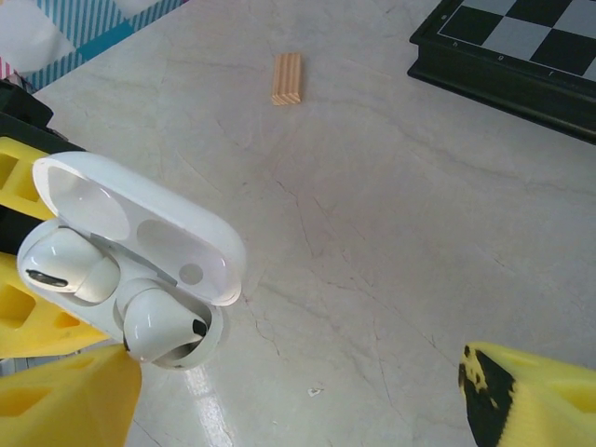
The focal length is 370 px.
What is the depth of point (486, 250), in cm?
27.9
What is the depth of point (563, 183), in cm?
28.7
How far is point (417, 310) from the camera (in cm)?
27.3
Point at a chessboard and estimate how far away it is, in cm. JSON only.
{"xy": [520, 56], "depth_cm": 29.7}
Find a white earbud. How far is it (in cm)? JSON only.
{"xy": [62, 263], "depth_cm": 8.8}
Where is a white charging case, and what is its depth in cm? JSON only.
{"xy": [160, 237], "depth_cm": 8.7}
